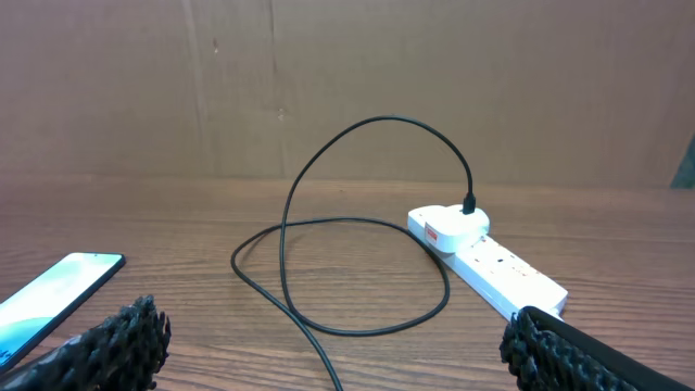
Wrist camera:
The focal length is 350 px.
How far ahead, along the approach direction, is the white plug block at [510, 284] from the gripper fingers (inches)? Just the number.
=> 7.9
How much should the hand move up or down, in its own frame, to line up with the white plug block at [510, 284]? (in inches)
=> down by 5.8
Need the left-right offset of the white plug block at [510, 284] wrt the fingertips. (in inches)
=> right by 6.3
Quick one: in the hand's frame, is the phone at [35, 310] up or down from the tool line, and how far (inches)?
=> down by 6.9
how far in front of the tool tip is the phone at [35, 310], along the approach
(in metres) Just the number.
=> 0.190
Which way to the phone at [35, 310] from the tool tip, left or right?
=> left
